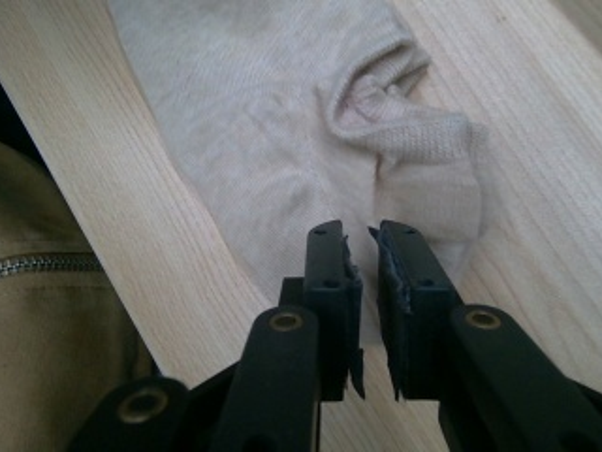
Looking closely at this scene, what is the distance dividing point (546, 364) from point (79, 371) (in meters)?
0.172

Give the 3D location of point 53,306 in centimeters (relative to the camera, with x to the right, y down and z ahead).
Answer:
(-9.8, 3.2, 16.9)

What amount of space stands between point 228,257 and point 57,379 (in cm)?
8.7

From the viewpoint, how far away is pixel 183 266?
0.468ft

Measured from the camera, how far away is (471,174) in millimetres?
122

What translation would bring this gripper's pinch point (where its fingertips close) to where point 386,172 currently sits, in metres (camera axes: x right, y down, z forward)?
(0.008, -0.022, 0.003)

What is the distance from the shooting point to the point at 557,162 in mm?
121

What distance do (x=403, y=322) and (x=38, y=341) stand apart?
0.152 metres

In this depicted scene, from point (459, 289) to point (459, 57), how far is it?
0.246 feet

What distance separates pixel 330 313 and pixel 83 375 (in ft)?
0.467

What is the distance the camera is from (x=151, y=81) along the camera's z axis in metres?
0.152

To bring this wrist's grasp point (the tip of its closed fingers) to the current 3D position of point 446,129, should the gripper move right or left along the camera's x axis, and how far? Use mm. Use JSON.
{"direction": "right", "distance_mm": 28}

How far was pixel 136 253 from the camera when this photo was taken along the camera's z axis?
147mm

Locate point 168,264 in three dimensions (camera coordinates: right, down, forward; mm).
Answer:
(-45, 13, 144)

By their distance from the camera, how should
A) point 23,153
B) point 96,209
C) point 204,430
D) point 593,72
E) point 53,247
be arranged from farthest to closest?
point 23,153, point 53,247, point 96,209, point 593,72, point 204,430

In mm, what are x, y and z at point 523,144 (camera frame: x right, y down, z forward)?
(70, -26, 124)

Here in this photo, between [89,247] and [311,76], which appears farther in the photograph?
[89,247]

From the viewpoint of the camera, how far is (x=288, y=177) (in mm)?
138

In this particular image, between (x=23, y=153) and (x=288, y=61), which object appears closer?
(x=288, y=61)

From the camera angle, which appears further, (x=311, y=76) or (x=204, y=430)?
(x=311, y=76)

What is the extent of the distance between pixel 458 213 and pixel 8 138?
0.243 meters

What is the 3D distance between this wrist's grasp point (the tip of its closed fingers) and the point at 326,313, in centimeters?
4.2

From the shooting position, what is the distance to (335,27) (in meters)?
0.140

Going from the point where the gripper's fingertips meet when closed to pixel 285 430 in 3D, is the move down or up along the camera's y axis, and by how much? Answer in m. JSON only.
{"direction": "down", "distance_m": 0.017}

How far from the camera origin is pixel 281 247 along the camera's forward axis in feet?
0.444

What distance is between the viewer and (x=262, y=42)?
0.475 ft

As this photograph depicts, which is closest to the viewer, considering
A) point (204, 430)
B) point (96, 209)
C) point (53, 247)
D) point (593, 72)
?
point (204, 430)
